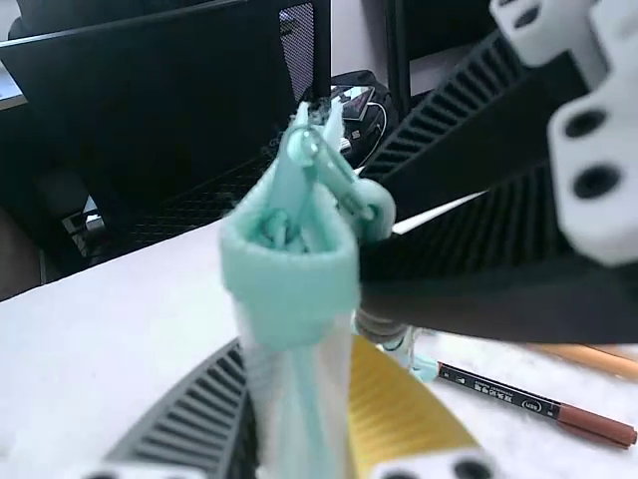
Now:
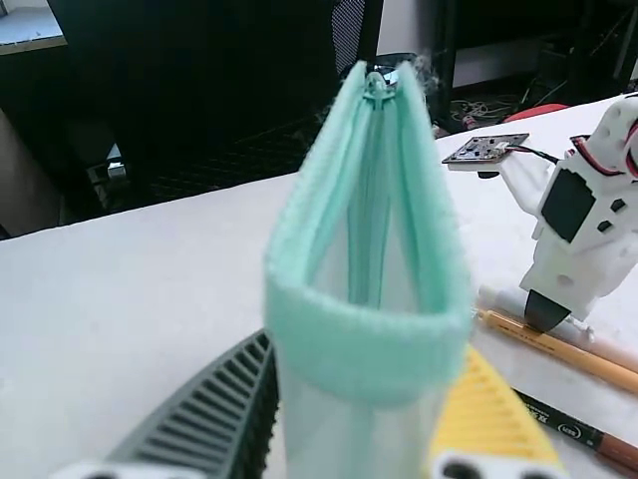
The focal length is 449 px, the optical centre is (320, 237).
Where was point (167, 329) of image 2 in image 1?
[163, 368]
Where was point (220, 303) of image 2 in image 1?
[210, 337]
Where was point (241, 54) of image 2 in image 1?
[202, 97]
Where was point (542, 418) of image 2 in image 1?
[507, 398]
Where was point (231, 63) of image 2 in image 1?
[193, 107]
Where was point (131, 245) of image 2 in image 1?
[119, 295]
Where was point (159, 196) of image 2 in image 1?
[138, 241]
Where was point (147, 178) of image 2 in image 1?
[125, 225]
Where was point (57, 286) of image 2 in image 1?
[53, 343]
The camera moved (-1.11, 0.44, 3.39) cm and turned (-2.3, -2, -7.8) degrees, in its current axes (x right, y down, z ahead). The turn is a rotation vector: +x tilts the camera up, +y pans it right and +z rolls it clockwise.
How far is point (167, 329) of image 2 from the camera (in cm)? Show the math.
In image 1: (163, 368)
Lens distortion: small
With the camera's turn undone = (163, 368) rotated by (2.3, 2, 7.8) degrees = (167, 326)
Parallax in y = 326 − 329 = -3 px, too small to triangulate
Depth by eye ≈ 34.5 cm
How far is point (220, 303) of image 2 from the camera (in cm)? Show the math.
In image 1: (210, 337)
Lens distortion: small
With the camera's turn undone = (210, 337) rotated by (2.3, 2, 7.8) degrees = (216, 303)
Parallax in x = 216 − 220 = -4 px, too small to triangulate
Depth by eye ≈ 35.9 cm
